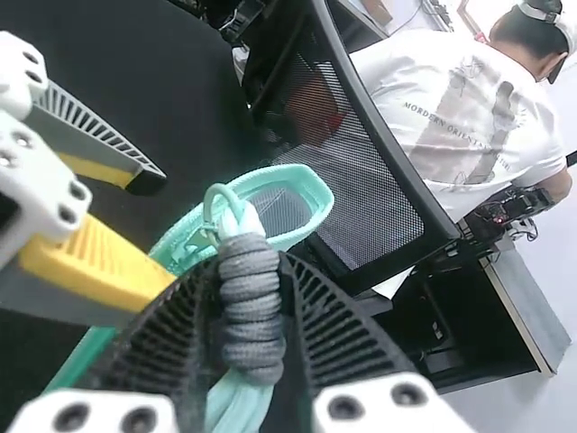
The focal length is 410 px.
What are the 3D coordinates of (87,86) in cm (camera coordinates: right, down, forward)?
(-21.3, -13.6, 44.9)

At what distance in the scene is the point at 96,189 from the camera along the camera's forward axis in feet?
1.263

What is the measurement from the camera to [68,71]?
43.9cm

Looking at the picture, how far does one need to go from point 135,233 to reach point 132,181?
0.739 feet

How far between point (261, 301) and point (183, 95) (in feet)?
1.663

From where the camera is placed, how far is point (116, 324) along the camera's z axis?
0.385ft

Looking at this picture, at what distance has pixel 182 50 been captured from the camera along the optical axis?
63.3 centimetres

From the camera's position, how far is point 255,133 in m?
0.658

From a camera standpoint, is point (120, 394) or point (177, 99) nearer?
point (120, 394)

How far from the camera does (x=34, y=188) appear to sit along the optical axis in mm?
95

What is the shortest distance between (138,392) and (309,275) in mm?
55

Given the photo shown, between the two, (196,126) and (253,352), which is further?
(196,126)

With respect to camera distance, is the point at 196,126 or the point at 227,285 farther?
the point at 196,126

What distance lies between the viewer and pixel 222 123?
60.3 centimetres

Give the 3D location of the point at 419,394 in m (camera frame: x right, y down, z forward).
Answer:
(0.025, 0.034, 0.077)

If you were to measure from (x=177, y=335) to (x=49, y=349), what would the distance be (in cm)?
25.1

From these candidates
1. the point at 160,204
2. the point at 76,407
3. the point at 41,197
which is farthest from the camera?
the point at 160,204

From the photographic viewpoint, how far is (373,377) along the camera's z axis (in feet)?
0.272

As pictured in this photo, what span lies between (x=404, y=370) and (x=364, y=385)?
0.038ft

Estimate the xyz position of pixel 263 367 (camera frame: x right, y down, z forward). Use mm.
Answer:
(-5, 44, 115)

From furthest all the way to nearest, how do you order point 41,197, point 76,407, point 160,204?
point 160,204, point 41,197, point 76,407

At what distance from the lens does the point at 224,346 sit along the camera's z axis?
0.372 feet

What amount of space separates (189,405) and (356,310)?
4.4 centimetres
